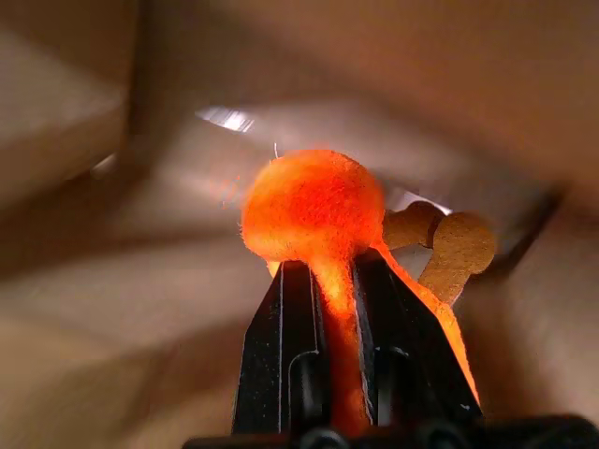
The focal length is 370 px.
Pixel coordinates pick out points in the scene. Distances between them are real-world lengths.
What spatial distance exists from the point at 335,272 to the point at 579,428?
0.161 feet

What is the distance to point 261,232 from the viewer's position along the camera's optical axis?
0.318 feet

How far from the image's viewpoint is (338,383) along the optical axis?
0.07 metres

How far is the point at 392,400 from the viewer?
0.07 meters

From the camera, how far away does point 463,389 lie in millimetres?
60

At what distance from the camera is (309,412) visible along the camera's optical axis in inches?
2.32

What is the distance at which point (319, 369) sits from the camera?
64mm

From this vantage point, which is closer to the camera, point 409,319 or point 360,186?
point 409,319

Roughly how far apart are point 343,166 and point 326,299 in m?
0.04

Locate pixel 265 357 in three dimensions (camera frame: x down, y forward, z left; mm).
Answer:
(24, 67, 5)

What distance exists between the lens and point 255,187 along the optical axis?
10.6 centimetres

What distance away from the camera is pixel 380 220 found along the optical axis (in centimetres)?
10.1

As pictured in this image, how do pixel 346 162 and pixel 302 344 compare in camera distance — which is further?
pixel 346 162

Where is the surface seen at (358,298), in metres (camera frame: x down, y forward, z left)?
(0.016, 0.078, -0.014)

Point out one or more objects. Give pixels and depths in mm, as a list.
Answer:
- orange toy (313, 206): 93 mm

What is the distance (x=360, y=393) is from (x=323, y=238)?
0.114 feet

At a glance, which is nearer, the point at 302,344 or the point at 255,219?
the point at 302,344
